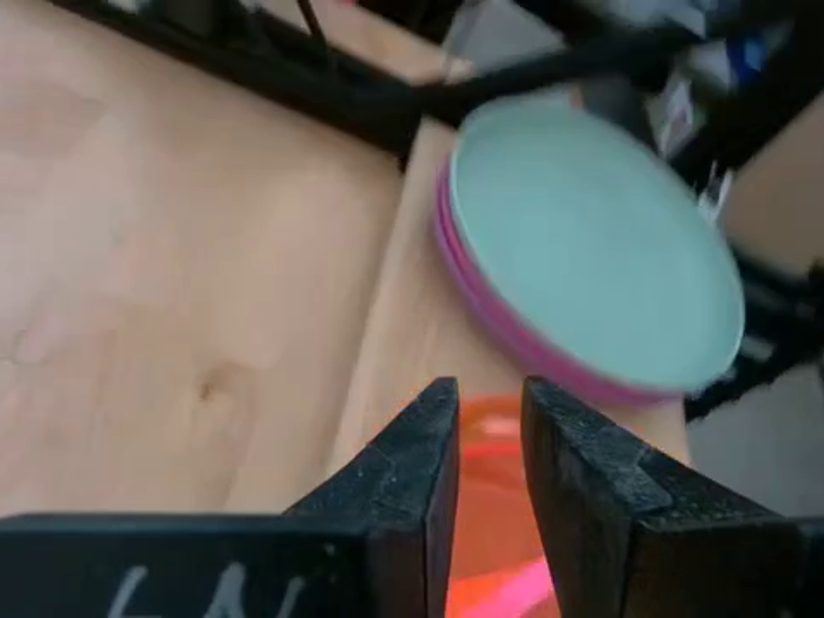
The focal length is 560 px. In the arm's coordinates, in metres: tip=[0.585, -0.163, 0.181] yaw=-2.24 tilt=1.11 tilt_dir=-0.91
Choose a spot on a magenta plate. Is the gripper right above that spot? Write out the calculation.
Magenta plate: at (479, 282)
Going straight down, the gripper lands at: (288, 605)
Error right in the image ≈ 0.050 m
Error up in the image ≈ 0.130 m
Image right, in the arm's axes = (cos(yaw), sin(yaw)) = (cos(-2.24), sin(-2.24)) = (-0.620, -0.784)
Image up, in the arm's axes = (-sin(yaw), cos(yaw)) = (0.784, -0.620)
Move = error right * image right + error up * image up = 0.050 * (-0.620, -0.784) + 0.130 * (0.784, -0.620) = (0.071, -0.120) m
New position = tip + move = (0.585, -0.163) + (0.071, -0.120) = (0.656, -0.283) m
Distance to move = sqrt(0.071^2 + (-0.120)^2) = 0.139 m
Lined up (within 0.02 m)? 0.139 >= 0.02, so no
